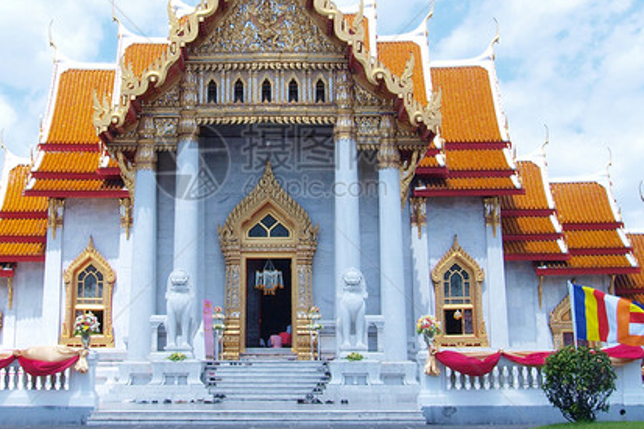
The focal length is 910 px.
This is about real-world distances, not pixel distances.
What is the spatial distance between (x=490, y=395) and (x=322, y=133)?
26.2 ft

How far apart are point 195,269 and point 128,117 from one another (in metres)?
3.80

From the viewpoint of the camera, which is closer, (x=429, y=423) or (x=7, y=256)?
(x=429, y=423)

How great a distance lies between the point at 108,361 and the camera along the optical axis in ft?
69.9

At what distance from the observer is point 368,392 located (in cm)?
1777

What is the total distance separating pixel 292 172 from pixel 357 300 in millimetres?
5089

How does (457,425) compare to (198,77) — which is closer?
(457,425)

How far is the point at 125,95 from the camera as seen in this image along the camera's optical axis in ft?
64.3

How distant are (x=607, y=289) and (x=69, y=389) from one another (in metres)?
15.1

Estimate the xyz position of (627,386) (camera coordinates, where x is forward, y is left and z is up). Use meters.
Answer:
(16.35, -5.30, -2.96)

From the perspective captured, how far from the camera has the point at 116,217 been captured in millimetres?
22924

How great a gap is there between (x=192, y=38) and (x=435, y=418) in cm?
944

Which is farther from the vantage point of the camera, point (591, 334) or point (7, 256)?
point (7, 256)

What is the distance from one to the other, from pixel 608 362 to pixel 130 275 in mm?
11493

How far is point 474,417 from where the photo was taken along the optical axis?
17.0 metres

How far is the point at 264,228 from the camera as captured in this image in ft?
72.5

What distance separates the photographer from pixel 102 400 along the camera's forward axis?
58.6ft

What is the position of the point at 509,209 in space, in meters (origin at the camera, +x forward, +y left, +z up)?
(24.25, -4.90, 0.15)

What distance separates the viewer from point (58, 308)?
2237 cm

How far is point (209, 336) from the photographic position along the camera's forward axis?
20.6 metres

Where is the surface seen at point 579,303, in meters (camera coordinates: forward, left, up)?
(15.63, -4.30, -1.47)
